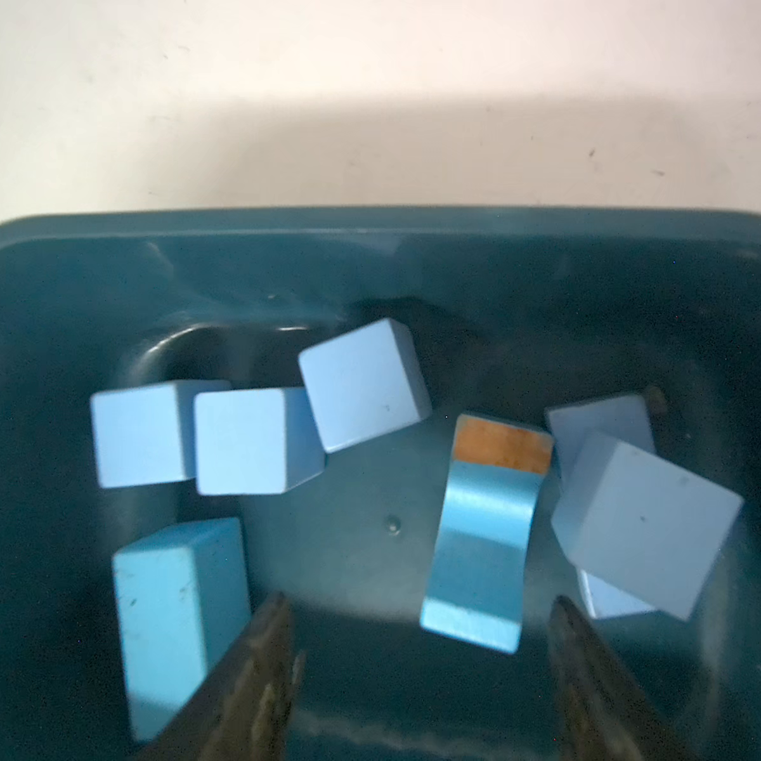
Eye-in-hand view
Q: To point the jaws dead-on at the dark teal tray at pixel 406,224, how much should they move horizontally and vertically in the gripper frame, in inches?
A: Move 0.2 in to the left and 2.9 in up.
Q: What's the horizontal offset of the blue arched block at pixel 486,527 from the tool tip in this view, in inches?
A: My estimate is 0.7 in to the right.
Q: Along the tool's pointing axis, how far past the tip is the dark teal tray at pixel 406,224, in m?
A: Approximately 0.029 m.
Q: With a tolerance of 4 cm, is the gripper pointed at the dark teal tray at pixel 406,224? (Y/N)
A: N.
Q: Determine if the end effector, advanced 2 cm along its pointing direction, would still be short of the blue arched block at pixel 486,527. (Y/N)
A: Y.
